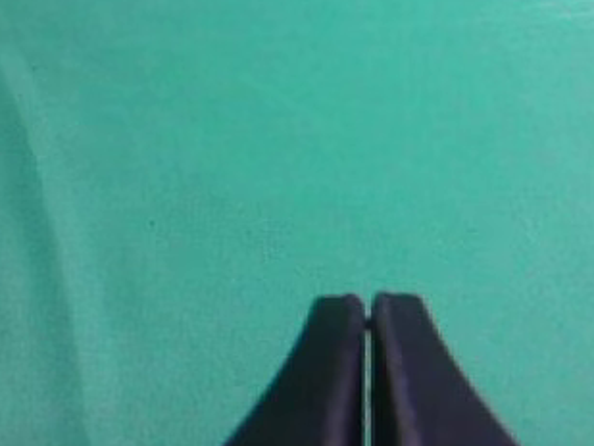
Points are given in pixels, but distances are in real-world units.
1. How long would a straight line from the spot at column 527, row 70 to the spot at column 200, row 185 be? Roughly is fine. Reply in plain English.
About 5 inches, straight-line.
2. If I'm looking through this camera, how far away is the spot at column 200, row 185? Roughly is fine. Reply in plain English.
Around 13 inches.
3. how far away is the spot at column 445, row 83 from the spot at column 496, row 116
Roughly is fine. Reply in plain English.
Straight line: 1 inch.
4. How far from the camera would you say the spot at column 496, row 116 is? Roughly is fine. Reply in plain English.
The spot at column 496, row 116 sits about 13 inches away.
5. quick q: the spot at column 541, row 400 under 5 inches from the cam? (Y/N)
N
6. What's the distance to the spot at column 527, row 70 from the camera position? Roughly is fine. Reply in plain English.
Roughly 14 inches.
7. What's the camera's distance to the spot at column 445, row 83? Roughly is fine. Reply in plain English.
About 14 inches.
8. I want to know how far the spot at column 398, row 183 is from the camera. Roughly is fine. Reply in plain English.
Estimated at 13 inches.
